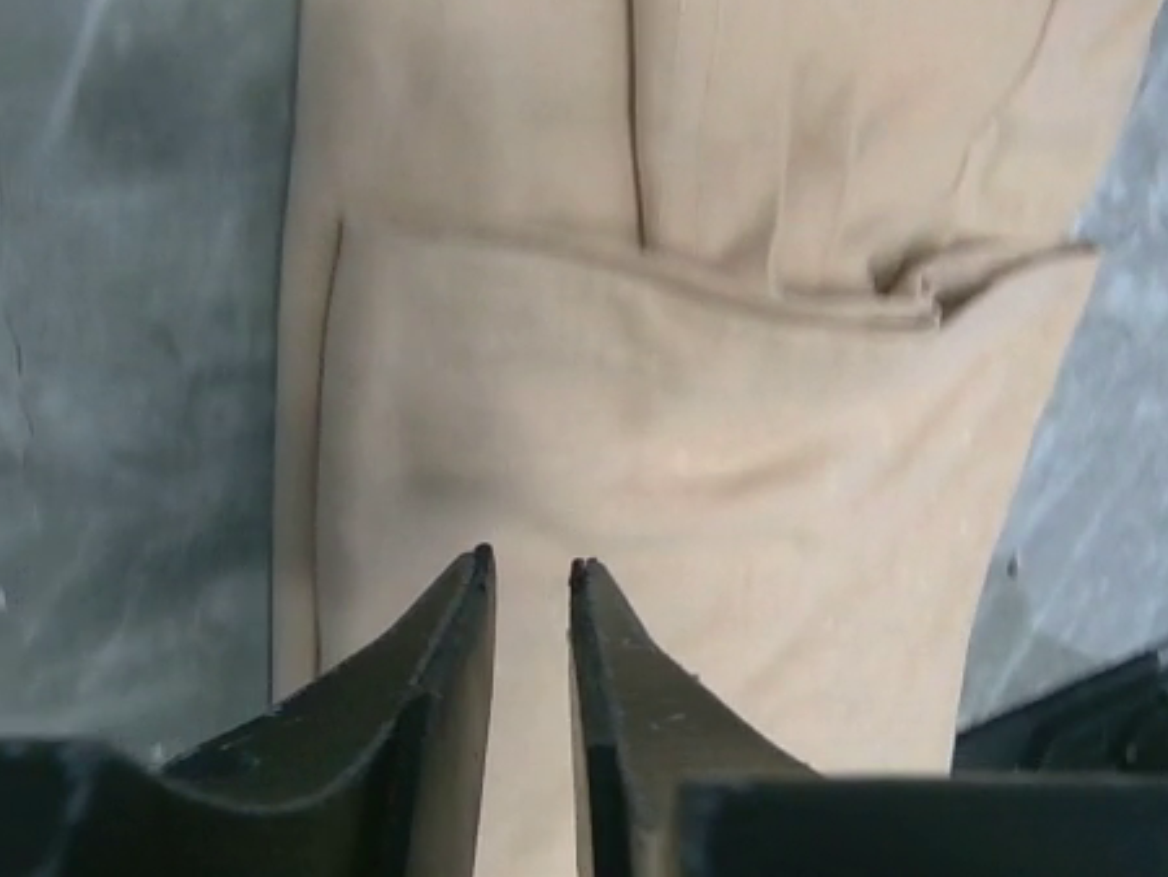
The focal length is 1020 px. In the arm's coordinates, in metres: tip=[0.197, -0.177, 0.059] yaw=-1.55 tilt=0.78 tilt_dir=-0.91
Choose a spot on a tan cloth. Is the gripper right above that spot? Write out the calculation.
Tan cloth: pixel (707, 133)
Spot straight below the gripper: (393, 475)
Error right in the image ~ 0.070 m
Error up in the image ~ 0.053 m
Image right, in the arm's axes = (cos(yaw), sin(yaw)) = (cos(-1.55), sin(-1.55)) = (0.021, -1.000)
Image up, in the arm's axes = (-sin(yaw), cos(yaw)) = (1.000, 0.021)
Move = error right * image right + error up * image up = 0.070 * (0.021, -1.000) + 0.053 * (1.000, 0.021) = (0.054, -0.069) m
Goal = tip + move = (0.197, -0.177) + (0.054, -0.069) = (0.251, -0.246) m
Length of the move = sqrt(0.054**2 + (-0.069)**2) = 0.088 m
Lined up (within 0.02 m)? 0.088 >= 0.02, so no
